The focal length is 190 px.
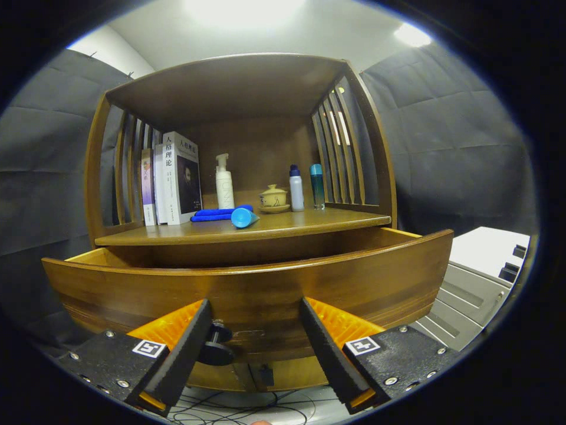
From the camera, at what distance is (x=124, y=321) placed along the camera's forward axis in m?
0.12

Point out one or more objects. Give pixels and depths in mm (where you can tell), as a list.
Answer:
- blue tube [243, 218]: 285 mm
- countertop [283, 224]
- folded blue cloth [215, 212]: 442 mm
- white pump bottle [224, 183]: 487 mm

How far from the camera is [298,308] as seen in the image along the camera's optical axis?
5.49 inches

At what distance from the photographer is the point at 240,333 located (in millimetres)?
134

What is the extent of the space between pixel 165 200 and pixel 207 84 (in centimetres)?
33.8

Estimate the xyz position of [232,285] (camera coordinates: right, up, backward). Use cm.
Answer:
(-3.6, -6.2, -13.0)

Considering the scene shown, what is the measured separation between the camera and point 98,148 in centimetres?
22.6

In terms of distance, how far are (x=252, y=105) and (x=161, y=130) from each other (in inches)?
12.63

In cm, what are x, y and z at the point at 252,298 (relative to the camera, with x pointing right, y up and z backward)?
(-2.2, -7.5, -13.3)

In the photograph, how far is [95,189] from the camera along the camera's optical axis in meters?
0.23

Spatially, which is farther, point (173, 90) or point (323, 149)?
point (323, 149)

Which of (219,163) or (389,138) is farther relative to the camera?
(389,138)

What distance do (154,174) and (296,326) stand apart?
478mm

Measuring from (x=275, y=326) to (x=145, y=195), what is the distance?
0.47 m

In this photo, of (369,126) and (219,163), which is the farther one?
(219,163)

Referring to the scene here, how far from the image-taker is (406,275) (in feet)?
0.51

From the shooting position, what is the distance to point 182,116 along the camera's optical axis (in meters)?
0.46

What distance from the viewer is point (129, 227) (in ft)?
1.11
